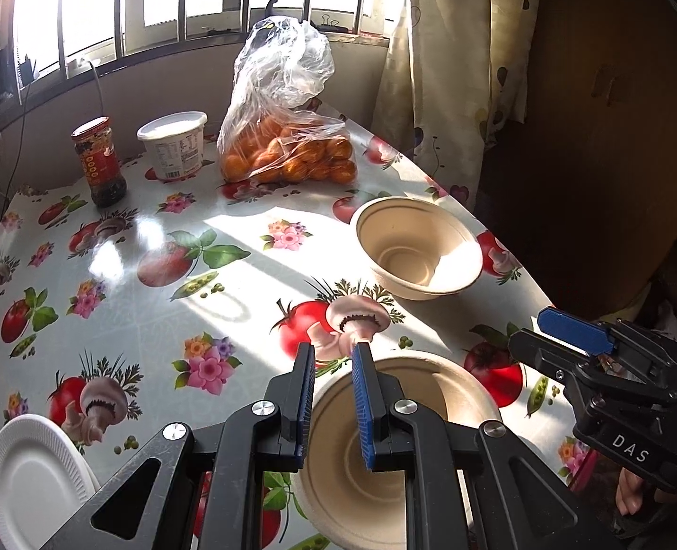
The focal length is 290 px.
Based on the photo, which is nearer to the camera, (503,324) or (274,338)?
(274,338)

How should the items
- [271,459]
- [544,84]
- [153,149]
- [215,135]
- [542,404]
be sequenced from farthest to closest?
[544,84], [215,135], [153,149], [542,404], [271,459]

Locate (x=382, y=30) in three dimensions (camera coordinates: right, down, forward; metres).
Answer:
(0.129, -0.679, 0.589)

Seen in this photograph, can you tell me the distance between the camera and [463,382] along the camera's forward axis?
0.17 m

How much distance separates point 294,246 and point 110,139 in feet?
1.10

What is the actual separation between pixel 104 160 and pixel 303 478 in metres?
0.46

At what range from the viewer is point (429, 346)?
24.8 centimetres

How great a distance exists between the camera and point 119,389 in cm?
18.0

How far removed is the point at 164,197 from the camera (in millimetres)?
363

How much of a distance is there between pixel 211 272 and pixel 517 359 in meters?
0.28

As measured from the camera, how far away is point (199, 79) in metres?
0.47

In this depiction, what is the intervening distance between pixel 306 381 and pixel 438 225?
0.26 meters

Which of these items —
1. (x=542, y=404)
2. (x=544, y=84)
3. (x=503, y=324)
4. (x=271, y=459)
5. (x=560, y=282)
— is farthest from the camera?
(x=560, y=282)

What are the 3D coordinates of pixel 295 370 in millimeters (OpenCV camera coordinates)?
(-15, 34, 101)

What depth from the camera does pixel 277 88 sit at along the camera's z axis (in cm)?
32.9

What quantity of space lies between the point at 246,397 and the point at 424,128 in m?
0.56

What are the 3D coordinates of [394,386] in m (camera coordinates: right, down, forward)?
(0.019, 0.038, 0.093)

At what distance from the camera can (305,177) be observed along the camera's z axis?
40.0 cm

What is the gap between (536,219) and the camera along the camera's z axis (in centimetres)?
81.4

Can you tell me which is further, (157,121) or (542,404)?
(157,121)

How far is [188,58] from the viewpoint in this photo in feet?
1.39

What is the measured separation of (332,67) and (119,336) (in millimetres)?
366

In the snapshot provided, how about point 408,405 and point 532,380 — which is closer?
point 408,405
